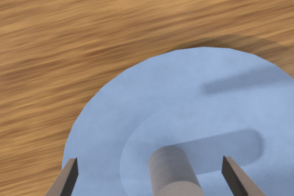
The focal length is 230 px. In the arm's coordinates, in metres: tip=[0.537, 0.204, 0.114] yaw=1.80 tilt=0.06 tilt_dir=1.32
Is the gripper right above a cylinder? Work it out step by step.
Cylinder: at (173, 176)
Where the gripper would land: (141, 115)
Error right in the image ≈ 0.023 m
Error up in the image ≈ -0.037 m
Image right, in the arm's axes = (cos(yaw), sin(yaw)) = (cos(1.80), sin(1.80)) = (-0.227, 0.974)
Image up, in the arm's axes = (-sin(yaw), cos(yaw)) = (-0.974, -0.227)
Move = error right × image right + error up × image up = 0.023 × (-0.227, 0.974) + (-0.037) × (-0.974, -0.227) = (0.031, 0.031) m
Target = tip + move = (0.537, 0.204) + (0.031, 0.031) = (0.568, 0.235) m
Distance to move = √(0.031² + 0.031²) = 0.044 m
Lined up (within 0.02 m)? 0.044 ≥ 0.02, so no
